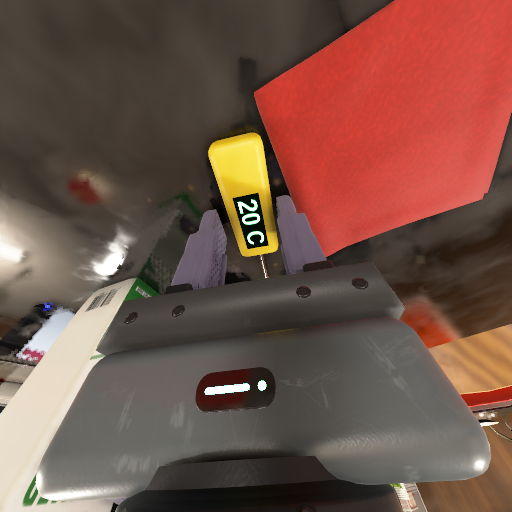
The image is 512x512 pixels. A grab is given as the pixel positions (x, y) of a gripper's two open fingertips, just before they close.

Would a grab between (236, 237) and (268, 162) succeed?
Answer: No

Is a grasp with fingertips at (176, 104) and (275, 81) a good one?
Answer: No

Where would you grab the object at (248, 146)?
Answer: [[215, 209], [286, 194]]

